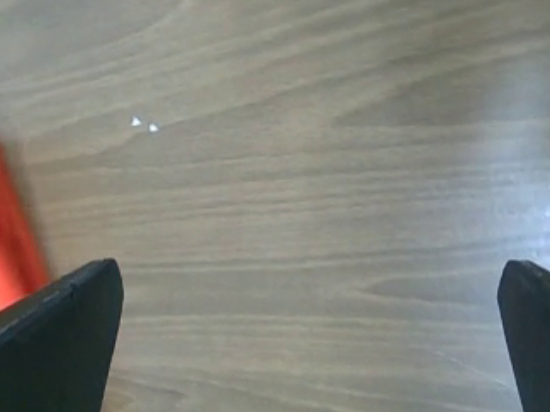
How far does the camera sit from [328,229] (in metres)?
0.268

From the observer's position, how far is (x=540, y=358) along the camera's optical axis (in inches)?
4.73

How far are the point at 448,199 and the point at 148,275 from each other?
0.157 metres

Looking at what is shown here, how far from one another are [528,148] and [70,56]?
20.9cm

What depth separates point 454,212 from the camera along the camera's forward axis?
0.239 meters

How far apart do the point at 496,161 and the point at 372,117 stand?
0.048m

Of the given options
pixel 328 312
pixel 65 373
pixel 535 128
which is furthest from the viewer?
pixel 328 312

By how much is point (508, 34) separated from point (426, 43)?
1.10 inches

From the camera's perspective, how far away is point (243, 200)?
0.285 m

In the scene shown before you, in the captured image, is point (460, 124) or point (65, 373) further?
point (460, 124)

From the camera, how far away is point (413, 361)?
266mm

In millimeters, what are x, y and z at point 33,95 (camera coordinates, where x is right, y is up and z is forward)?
(-118, 56, 329)

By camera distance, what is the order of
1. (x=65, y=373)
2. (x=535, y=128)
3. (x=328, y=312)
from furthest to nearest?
(x=328, y=312) > (x=535, y=128) > (x=65, y=373)

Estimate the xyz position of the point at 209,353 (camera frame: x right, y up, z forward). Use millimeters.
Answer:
(-31, -70, 321)

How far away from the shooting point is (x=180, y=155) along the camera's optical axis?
295 mm

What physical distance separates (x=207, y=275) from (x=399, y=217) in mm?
101

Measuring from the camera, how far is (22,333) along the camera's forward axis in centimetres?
9.9

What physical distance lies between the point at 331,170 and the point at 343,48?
0.047m

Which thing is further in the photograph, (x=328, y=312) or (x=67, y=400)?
(x=328, y=312)

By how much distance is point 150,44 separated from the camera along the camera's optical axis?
0.286m

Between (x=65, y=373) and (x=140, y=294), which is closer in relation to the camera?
(x=65, y=373)

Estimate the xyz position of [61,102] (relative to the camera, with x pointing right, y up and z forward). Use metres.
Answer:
(-0.102, 0.051, 0.321)

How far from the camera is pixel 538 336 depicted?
0.396ft
